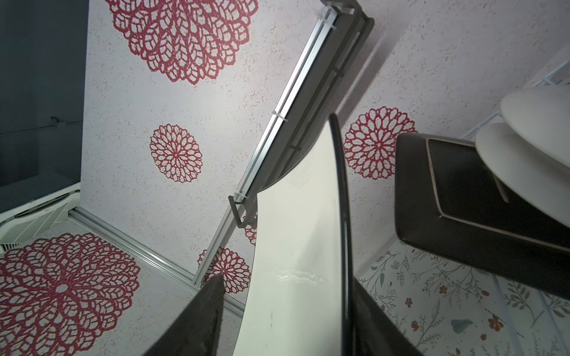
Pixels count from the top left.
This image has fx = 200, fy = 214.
Is the round plate at pixel [519, 161] less than 20cm from the gripper's fingertips? (Y/N) N
